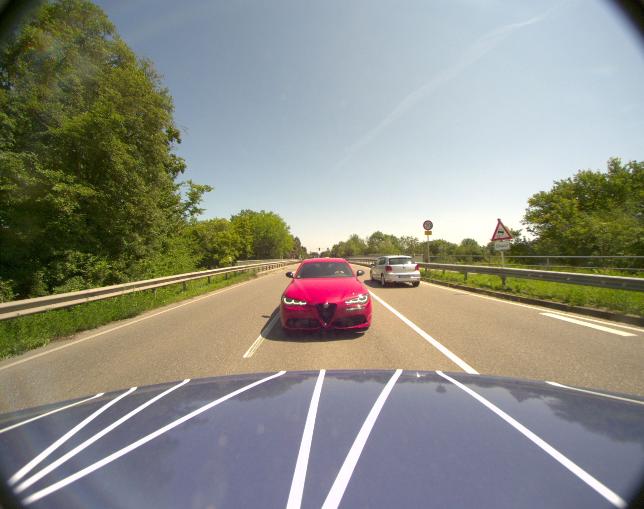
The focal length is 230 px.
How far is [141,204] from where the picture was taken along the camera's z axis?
8909 millimetres

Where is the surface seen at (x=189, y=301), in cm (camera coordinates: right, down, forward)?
(-510, 168, 859)

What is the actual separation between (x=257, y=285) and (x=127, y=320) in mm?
7660

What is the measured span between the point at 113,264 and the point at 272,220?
51.0 meters

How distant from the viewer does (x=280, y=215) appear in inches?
2686

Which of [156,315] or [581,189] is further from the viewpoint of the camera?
[581,189]

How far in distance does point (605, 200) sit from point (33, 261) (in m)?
40.1

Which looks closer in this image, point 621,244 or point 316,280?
point 316,280

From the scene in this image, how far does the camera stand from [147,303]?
6.68m

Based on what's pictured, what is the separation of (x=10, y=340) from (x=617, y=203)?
35123 millimetres

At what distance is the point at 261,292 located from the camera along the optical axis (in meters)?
10.7

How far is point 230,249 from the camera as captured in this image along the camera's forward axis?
1930 inches

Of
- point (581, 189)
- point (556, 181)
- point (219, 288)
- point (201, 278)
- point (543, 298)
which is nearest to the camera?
point (543, 298)

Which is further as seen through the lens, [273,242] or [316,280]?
[273,242]

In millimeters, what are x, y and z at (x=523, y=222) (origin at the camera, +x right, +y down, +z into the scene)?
(24269, -4151, 27393)

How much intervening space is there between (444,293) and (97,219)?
14.7 metres

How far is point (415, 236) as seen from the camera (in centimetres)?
7108

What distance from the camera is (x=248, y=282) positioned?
15.0 meters

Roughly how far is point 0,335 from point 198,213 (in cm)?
2011

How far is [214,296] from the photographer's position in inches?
384

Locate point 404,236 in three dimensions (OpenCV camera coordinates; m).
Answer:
(26.20, -6.60, 72.99)

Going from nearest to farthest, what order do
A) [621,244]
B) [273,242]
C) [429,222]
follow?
[429,222]
[621,244]
[273,242]

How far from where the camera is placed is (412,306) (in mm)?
7122
